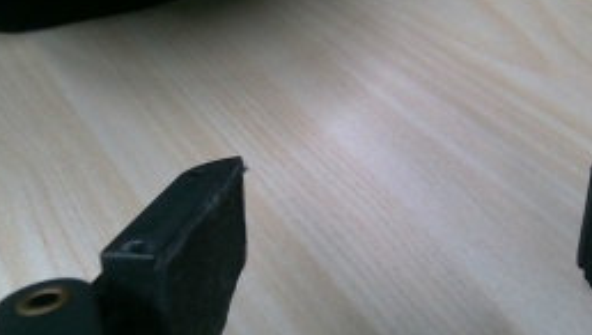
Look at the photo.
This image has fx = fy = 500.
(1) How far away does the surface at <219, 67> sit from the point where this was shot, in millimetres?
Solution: 187 mm from the camera.
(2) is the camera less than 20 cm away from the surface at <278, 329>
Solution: Yes
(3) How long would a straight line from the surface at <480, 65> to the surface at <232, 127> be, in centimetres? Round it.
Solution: Roughly 9 cm in a straight line.
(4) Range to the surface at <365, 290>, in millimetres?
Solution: It's about 134 mm away.
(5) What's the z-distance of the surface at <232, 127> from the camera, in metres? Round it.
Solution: I'd say 0.17 m.
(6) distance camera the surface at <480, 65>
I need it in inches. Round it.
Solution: Roughly 7 in from the viewpoint.
